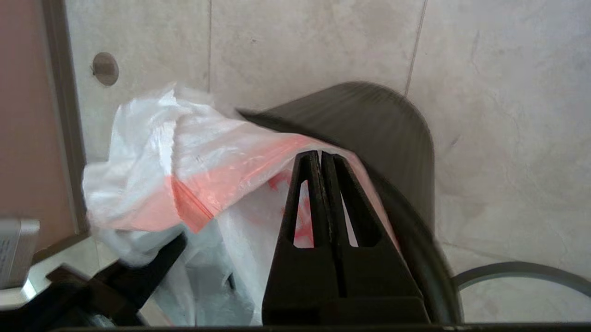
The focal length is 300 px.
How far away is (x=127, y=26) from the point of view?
0.488 meters

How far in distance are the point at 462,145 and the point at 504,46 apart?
117 millimetres

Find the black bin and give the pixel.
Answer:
(379, 124)

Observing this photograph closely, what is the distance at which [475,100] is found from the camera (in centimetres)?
34.8

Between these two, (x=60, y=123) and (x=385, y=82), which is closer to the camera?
(x=385, y=82)

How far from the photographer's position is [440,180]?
394 millimetres

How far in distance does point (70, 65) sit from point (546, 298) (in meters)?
0.864

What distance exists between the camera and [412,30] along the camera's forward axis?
34.7 centimetres

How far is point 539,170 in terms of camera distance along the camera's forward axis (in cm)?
35.3

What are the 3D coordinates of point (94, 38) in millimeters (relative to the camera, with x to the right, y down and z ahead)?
(-357, -227, 518)

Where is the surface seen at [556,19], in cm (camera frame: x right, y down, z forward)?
(26.5, -15.2, 30.3)

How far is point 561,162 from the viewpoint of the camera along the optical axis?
0.343 m

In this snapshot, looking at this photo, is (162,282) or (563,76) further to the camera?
(563,76)

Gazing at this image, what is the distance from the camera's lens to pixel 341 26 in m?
0.380

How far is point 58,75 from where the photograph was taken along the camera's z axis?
1.781 ft

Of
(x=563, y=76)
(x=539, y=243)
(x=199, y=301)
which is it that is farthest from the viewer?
(x=539, y=243)

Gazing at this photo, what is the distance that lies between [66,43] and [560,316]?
904 mm

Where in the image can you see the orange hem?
(240, 171)

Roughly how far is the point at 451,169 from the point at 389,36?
185mm
